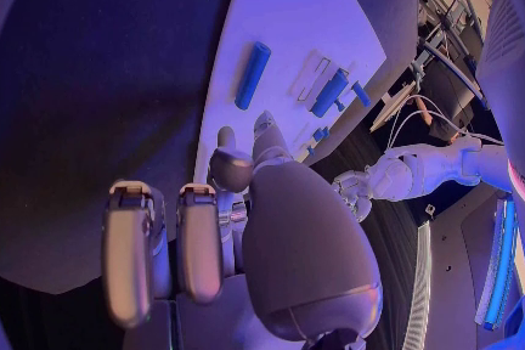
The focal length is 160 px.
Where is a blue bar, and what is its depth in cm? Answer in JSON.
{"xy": [260, 55], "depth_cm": 10.9}
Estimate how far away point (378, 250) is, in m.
1.346
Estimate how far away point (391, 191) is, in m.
0.323
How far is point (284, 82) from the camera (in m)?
0.171
